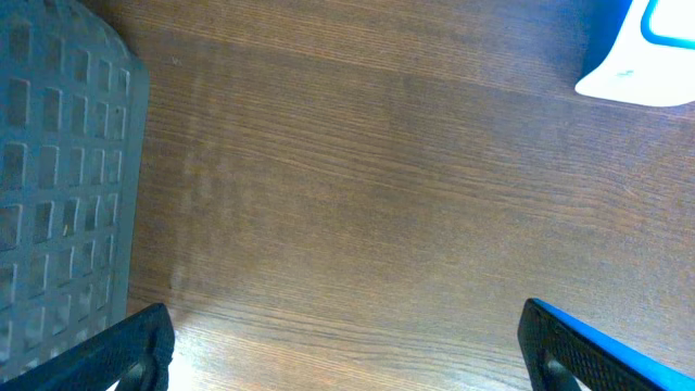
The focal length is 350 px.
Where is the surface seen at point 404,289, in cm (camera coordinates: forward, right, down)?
(33.3, 5.2, 8.8)

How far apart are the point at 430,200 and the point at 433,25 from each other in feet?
0.522

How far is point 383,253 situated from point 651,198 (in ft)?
0.796

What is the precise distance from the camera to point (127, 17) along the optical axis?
34.2 centimetres

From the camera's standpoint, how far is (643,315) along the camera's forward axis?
31.6cm

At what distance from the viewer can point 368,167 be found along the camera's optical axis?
1.083 ft

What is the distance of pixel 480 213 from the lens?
323 millimetres

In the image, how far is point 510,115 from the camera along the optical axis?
317 millimetres

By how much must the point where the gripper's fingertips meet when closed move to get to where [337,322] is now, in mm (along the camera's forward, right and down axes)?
(245, -10, 87)

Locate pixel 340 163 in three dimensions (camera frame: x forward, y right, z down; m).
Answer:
(0.332, -0.008, -0.031)

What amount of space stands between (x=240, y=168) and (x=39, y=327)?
18.8cm

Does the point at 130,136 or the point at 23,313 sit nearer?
the point at 23,313

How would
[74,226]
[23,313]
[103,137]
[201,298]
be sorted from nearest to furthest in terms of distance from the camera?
[23,313]
[74,226]
[103,137]
[201,298]

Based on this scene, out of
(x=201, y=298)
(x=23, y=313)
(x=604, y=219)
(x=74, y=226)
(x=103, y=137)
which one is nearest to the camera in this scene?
(x=23, y=313)

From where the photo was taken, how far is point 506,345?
0.327m

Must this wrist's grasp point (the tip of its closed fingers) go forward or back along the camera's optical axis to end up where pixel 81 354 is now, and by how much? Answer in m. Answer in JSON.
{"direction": "back", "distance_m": 0.026}

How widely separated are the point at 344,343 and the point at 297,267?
0.087m

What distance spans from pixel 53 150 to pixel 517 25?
37.7 cm

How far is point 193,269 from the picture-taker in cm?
35.0

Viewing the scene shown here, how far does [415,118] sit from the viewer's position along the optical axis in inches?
12.76

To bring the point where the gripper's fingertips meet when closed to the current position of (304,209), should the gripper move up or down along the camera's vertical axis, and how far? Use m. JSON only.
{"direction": "up", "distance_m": 0.022}

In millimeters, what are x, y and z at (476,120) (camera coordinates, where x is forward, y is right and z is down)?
(319, 115, -70)

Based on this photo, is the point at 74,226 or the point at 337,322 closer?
the point at 74,226

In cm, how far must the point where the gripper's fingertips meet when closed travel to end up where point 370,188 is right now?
24.0

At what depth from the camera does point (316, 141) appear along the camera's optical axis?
33.3 centimetres

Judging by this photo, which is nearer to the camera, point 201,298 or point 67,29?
point 67,29

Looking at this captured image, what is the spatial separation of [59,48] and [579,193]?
0.418 m
